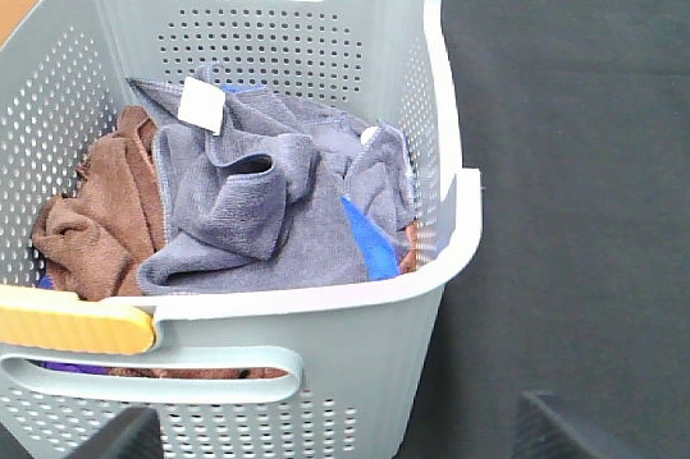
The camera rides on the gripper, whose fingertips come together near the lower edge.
how far to the grey-lavender towel at pixel (260, 206) from the fingertips
Report lengths in meters. No need to be exact. Number only. 0.26
I need the approach-axis distance from the fingertips to the brown cloth at pixel (97, 217). Report lengths in meters. No need to be exact. Number only. 0.31
With respect to the TCP, which is closer, the blue cloth at pixel (366, 235) or the orange handle at pixel (41, 326)? orange handle
Is the separation between the grey perforated basket at pixel (297, 333) and the tool tip below 0.048 meters? No
If you want to line up with the brown cloth at pixel (97, 217), is it a left or a right move? left
